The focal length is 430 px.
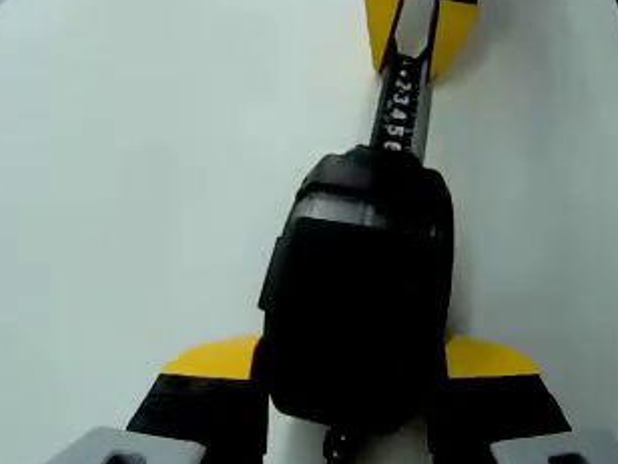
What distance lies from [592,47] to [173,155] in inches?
11.52

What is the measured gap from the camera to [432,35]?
0.690 feet

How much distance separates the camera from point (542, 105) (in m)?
0.216

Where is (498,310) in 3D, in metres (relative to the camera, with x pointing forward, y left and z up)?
(0.173, -0.082, -0.038)

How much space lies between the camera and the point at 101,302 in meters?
0.184

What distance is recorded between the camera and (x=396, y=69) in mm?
222

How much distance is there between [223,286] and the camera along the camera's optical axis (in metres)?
0.185

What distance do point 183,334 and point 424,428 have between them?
0.349 ft

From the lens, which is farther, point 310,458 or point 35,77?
point 35,77

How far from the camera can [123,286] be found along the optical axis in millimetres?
187

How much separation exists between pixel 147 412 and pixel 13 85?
0.285 meters

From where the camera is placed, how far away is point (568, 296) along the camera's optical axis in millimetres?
172

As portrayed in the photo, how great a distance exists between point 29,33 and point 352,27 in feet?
0.894

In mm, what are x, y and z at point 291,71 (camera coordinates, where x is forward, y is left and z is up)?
(235, 11, 93)

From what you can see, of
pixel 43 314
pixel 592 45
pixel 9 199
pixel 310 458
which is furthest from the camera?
pixel 592 45

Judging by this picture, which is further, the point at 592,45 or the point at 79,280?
the point at 592,45

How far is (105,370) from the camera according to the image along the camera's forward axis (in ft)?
0.561

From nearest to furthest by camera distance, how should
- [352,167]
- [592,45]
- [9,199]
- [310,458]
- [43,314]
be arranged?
[352,167] → [310,458] → [43,314] → [9,199] → [592,45]

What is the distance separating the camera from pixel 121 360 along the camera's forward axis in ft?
0.568

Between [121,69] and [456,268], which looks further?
[121,69]

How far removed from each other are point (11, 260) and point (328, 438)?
18.3 centimetres

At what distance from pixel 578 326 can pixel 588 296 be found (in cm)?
1.7

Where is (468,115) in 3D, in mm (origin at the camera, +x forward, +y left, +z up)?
(216, -88, 63)
